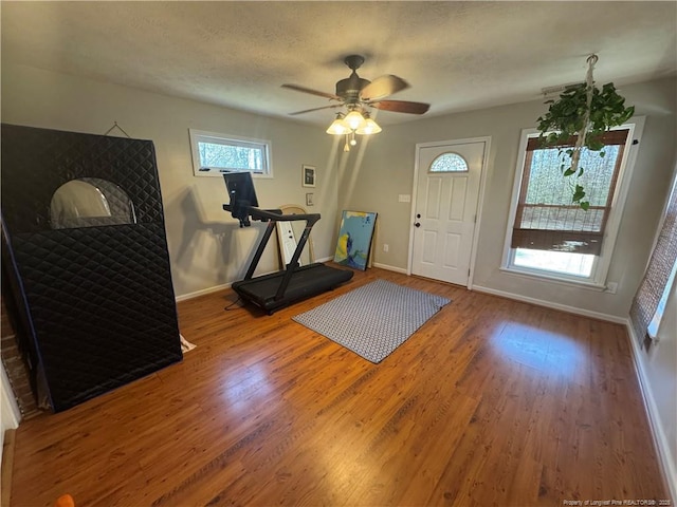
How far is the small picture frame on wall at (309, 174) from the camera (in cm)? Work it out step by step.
Endpoints: (308, 165), (308, 187)
Real size ≈ 35.7 cm
Apparent size = 187 - 165 = 22 px
Focal length ≈ 270 px
Distance = focal length · real size / apparent size = 270 · 35.7 / 22 = 438.1 cm
